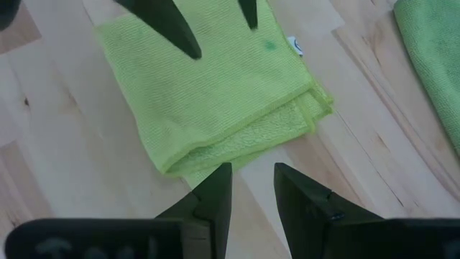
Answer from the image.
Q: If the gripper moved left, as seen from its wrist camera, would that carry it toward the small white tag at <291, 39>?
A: No
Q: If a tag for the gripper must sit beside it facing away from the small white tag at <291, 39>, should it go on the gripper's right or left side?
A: Left
